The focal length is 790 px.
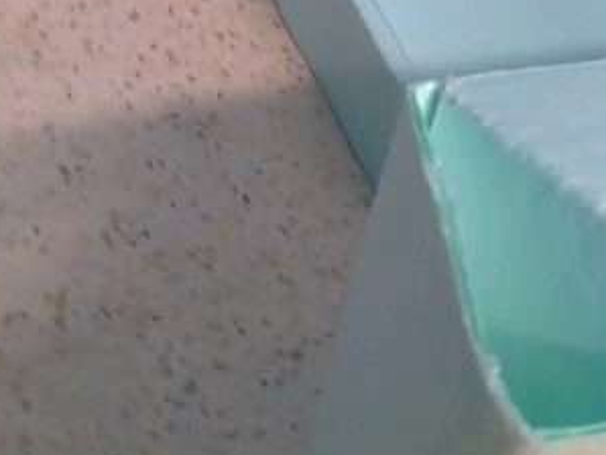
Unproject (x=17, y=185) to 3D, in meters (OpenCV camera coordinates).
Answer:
(-0.075, -0.010, 0.222)

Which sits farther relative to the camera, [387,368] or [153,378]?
[153,378]

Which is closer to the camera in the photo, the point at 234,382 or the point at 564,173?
the point at 564,173

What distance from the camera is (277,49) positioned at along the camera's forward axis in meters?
0.268

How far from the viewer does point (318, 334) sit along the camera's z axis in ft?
0.708

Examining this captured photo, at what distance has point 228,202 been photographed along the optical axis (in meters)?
0.233

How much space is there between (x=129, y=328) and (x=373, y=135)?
0.291 ft

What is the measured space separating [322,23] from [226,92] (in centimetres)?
3.6

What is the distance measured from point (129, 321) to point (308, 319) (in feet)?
0.153

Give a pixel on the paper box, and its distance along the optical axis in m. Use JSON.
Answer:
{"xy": [560, 328], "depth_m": 0.072}

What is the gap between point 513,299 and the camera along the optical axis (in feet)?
0.251

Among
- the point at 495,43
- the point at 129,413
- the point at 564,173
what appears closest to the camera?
the point at 564,173

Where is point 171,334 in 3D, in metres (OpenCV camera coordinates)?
(-0.033, 0.028, 0.208)

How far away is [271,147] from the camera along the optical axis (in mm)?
246

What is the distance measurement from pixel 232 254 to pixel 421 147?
0.148 meters

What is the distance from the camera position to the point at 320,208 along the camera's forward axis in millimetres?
238

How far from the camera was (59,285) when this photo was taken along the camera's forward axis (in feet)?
0.686

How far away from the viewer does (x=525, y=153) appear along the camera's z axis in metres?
0.073
